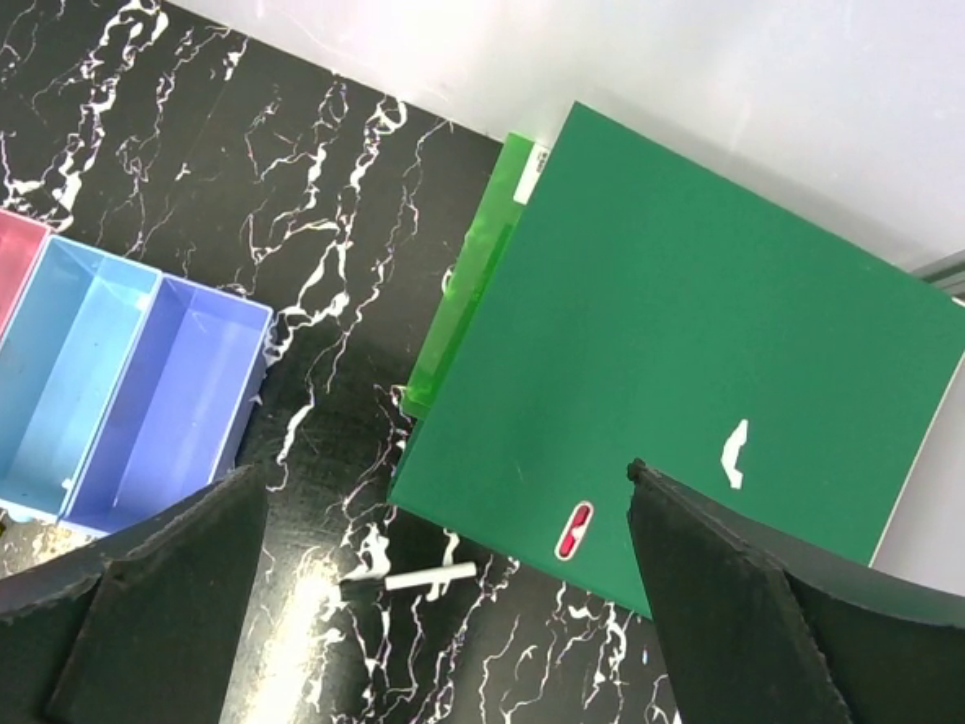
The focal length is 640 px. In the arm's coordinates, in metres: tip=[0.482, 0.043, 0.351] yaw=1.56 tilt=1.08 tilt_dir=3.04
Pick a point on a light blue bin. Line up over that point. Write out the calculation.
Light blue bin: at (39, 406)
Where the gripper would land: (376, 515)
Error right in the image ~ -0.240 m
Error up in the image ~ 0.075 m
Image right, in the arm's axes = (cos(yaw), sin(yaw)) = (cos(1.56), sin(1.56)) = (0.011, 1.000)
Image up, in the arm's axes = (-sin(yaw), cos(yaw)) = (-1.000, 0.011)
Move = error right * image right + error up * image up = -0.240 * (0.011, 1.000) + 0.075 * (-1.000, 0.011) = (-0.078, -0.239) m
New position = tip + move = (0.482, 0.043) + (-0.078, -0.239) = (0.404, -0.196) m
Length of the move = sqrt((-0.078)**2 + (-0.239)**2) = 0.251 m
Lined up before moving (within 0.02 m)? 0.251 >= 0.02, so no
